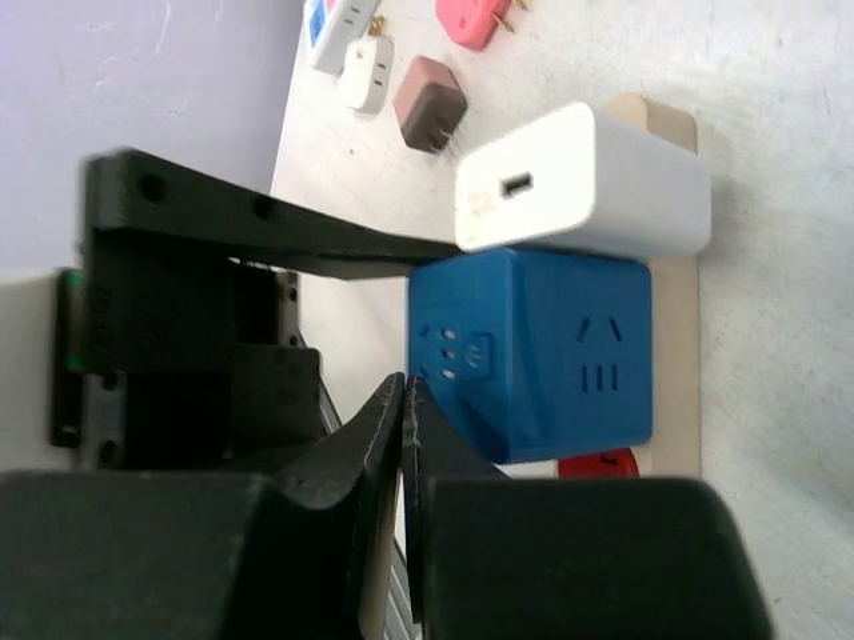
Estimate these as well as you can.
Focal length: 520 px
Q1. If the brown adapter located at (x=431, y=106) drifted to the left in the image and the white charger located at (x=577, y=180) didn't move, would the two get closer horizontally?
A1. no

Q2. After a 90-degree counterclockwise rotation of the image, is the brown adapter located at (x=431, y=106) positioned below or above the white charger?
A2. below

